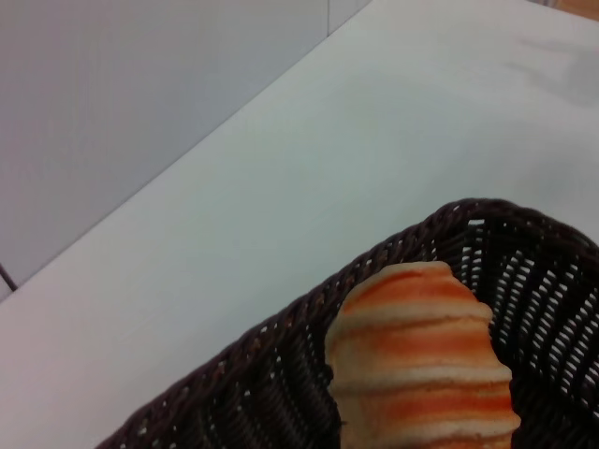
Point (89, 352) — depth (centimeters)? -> 46 cm
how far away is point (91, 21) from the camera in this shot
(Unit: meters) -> 0.43 m
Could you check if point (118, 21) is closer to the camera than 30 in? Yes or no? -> yes
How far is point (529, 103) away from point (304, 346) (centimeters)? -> 41 cm
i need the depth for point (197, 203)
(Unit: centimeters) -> 55 cm
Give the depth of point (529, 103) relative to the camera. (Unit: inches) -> 24 in
